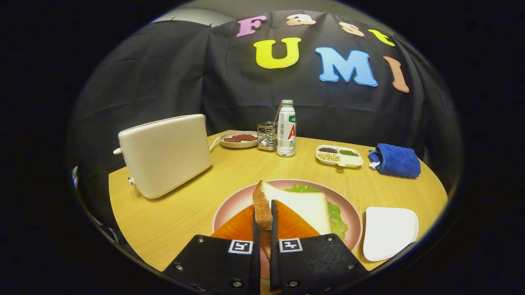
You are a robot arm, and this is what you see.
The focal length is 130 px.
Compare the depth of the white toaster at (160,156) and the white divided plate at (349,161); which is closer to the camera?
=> The white toaster
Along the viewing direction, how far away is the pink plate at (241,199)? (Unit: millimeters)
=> 214mm
